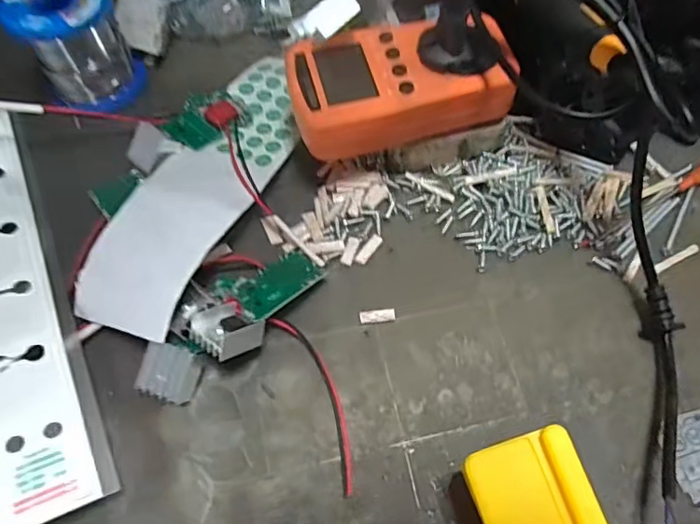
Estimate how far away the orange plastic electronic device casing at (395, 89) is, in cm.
30.9
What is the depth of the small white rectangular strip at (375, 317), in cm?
29.8
